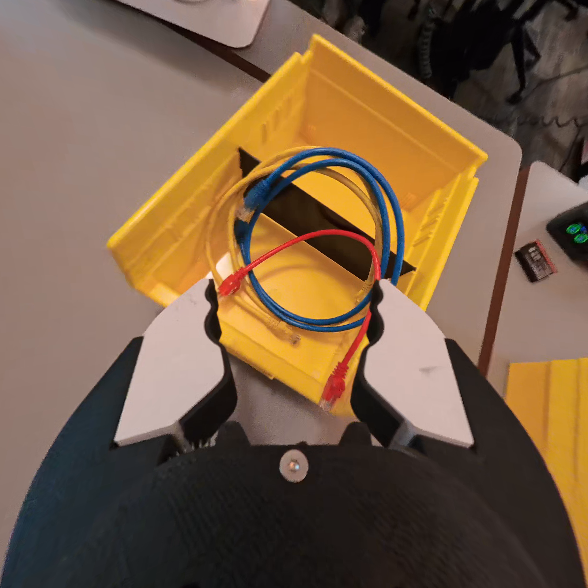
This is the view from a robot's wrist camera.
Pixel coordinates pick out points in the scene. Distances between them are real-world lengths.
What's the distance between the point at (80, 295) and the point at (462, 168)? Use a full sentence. The point at (462, 168) lies at a distance from the point at (80, 295) of about 0.417m.
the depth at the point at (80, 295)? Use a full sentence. The distance from the camera to the point at (80, 295) is 0.239m.
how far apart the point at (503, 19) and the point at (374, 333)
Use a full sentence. In the real scene, the point at (503, 19) and the point at (374, 333) are separated by 2.034m, point to point.
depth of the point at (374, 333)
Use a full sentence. Looking through the camera, the point at (374, 333) is about 0.098m away.
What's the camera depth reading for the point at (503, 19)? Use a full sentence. The point at (503, 19) is at a depth of 1.219m.
